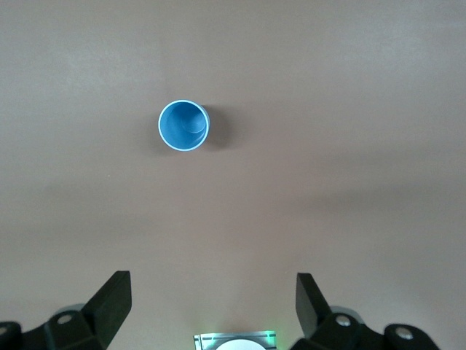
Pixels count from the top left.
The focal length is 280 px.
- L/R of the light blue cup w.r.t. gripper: left
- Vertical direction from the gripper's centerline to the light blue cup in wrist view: up
